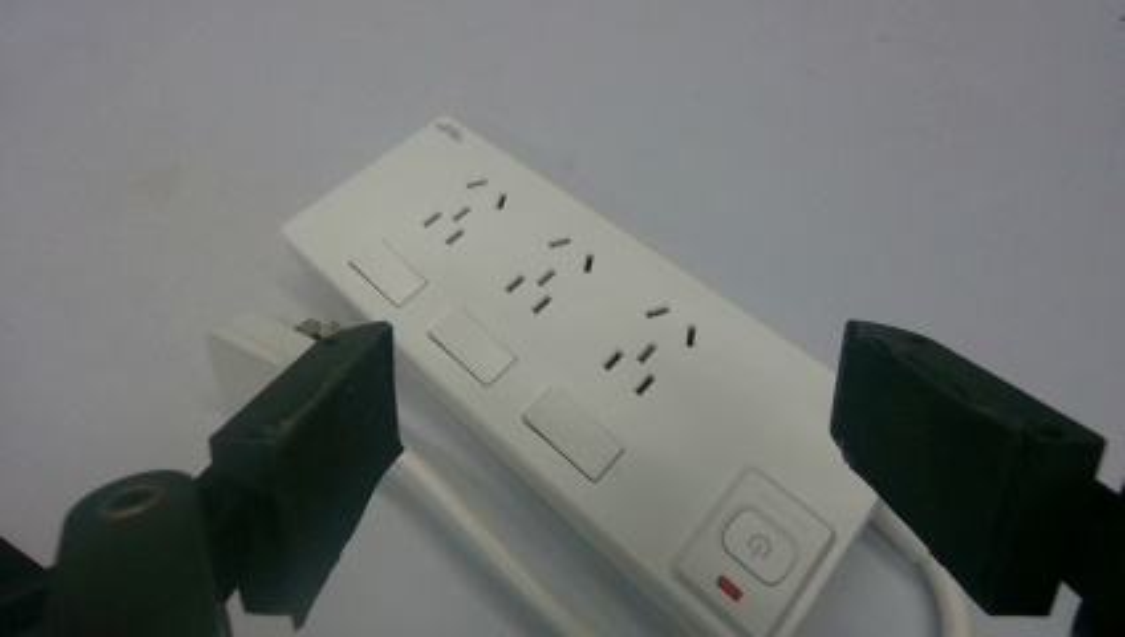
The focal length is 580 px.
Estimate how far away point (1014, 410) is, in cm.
6.9
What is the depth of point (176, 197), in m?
0.261
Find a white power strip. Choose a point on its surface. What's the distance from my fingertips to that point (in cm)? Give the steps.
Where the fingertips would meet: pixel (607, 351), depth ≈ 11.2 cm
White power strip: pixel (646, 404), depth ≈ 17.5 cm
Ahead = object depth - fingertip depth = 17.5 - 11.2 = 6.3 cm
Right of the fingertips ≈ 1.7 cm
Down from the fingertips ≈ 2.0 cm
Total distance = sqrt(ahead^2 + right^2 + down^2) = sqrt(6.3^2 + 1.7^2 + 2.0^2) = 6.8 cm
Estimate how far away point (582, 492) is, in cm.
16.3
